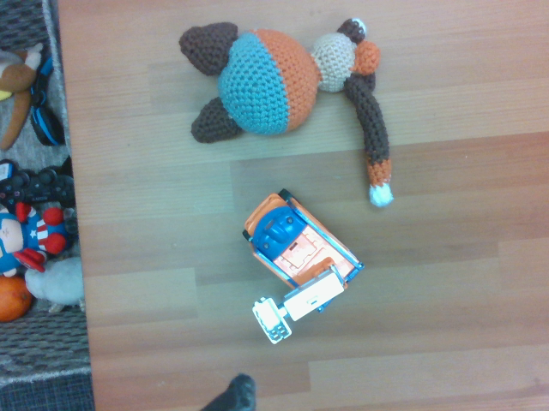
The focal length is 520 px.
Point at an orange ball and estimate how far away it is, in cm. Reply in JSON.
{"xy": [15, 299], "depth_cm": 80.9}
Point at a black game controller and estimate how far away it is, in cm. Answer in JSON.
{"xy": [50, 184], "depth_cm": 84.7}
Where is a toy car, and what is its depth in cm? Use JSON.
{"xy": [290, 241], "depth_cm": 37.6}
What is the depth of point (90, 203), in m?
0.447
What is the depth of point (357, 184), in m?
0.443
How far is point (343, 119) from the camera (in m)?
0.445
